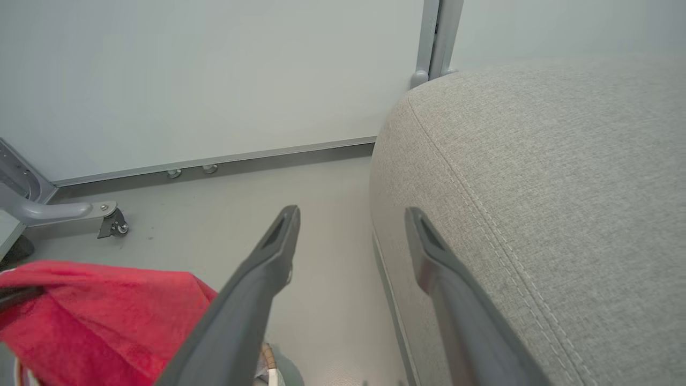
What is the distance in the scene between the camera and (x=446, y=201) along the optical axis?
0.732ft

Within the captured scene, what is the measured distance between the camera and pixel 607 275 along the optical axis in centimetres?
13.9

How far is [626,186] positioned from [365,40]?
1.618 ft

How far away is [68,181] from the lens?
2.154 ft

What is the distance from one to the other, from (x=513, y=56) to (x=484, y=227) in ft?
1.947

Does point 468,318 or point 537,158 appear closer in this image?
point 468,318

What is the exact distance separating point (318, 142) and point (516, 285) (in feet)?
1.919

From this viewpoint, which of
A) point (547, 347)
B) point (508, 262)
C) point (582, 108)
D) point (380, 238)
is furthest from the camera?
point (380, 238)

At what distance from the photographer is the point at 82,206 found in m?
0.574

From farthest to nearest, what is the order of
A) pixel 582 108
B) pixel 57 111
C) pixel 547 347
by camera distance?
pixel 57 111 > pixel 582 108 > pixel 547 347

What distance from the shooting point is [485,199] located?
0.199m

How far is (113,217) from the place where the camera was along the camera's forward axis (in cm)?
58.8

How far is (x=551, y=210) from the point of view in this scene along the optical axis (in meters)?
0.172

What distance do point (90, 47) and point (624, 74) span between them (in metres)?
0.801

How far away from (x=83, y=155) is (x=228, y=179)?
0.337 metres

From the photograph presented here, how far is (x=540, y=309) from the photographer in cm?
14.9

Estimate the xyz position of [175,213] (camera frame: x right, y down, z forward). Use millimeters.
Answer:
(-423, 54, 658)

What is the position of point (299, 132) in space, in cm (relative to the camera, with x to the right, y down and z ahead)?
(-10.7, -15.0, 65.7)

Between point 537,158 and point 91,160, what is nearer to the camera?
point 537,158

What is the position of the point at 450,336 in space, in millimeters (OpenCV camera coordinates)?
(27, 36, 65)

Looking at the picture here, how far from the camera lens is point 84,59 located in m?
0.471

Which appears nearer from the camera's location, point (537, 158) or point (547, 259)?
point (547, 259)

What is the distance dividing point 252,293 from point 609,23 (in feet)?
2.910
